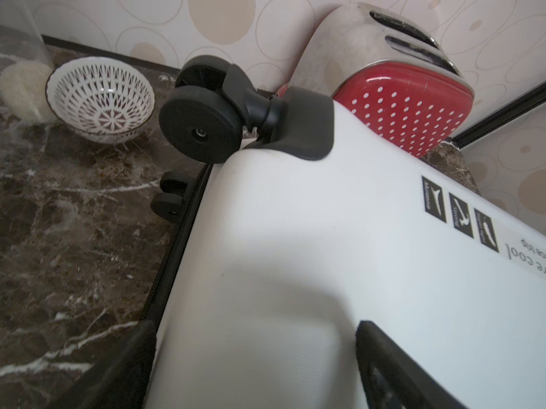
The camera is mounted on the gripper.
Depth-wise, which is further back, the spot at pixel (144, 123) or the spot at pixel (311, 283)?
spot at pixel (144, 123)
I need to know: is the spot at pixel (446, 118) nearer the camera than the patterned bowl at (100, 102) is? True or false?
False.
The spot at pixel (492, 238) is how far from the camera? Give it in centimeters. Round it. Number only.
18
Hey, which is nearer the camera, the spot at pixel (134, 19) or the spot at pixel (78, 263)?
spot at pixel (78, 263)
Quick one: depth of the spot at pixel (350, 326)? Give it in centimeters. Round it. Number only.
10
